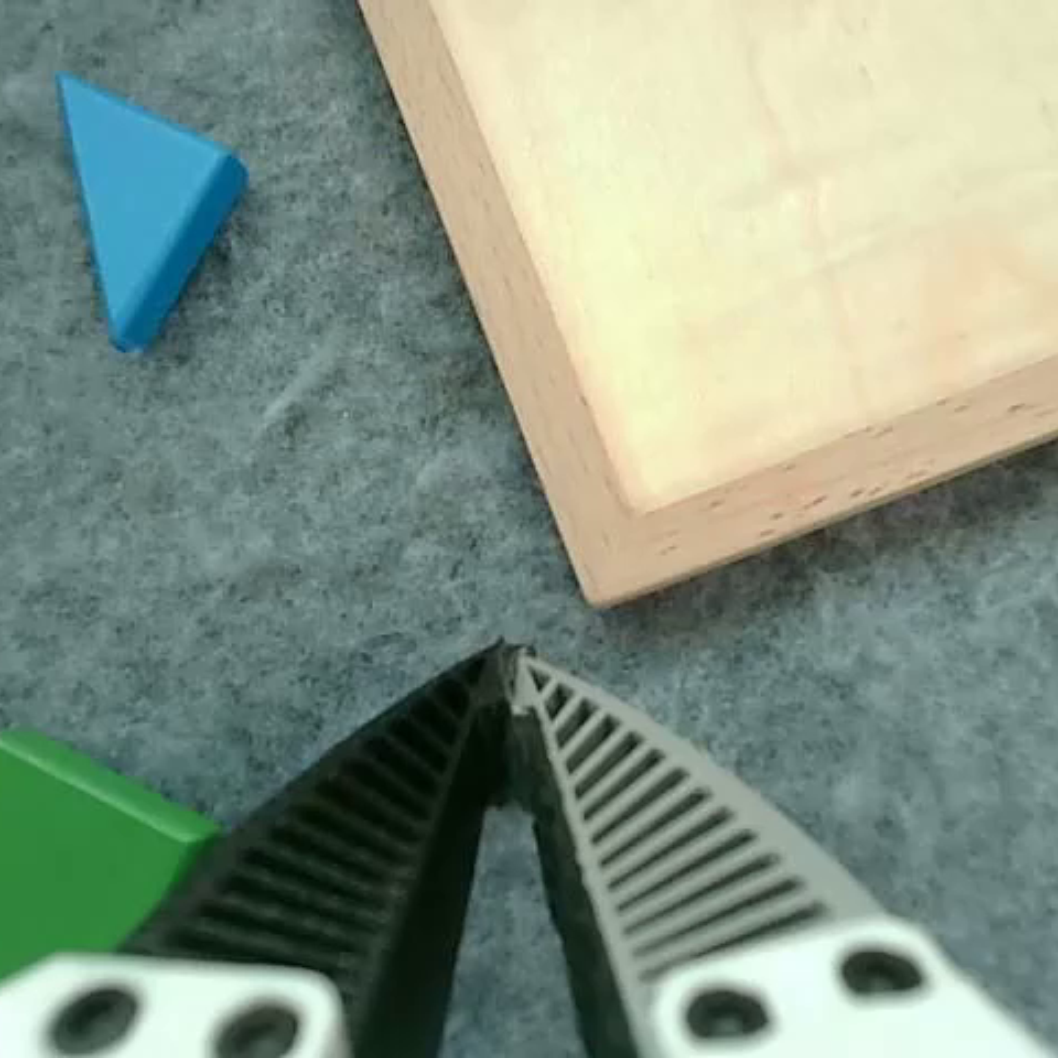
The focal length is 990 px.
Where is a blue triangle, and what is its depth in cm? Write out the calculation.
Location: (144, 199)
Edge pixels: (85, 215), (246, 181)
Apparent size = sqrt((246 - 85)^2 + (215 - 181)^2) = 165 px
Actual size ≈ 2.4 cm
Distance from the camera = focal length * actual size / apparent size = 990 * 2.4 / 165 = 14.4 cm
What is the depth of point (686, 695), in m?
0.135
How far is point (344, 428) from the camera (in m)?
0.148
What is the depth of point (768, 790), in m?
0.131
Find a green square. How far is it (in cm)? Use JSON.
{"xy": [40, 867], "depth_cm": 13.2}
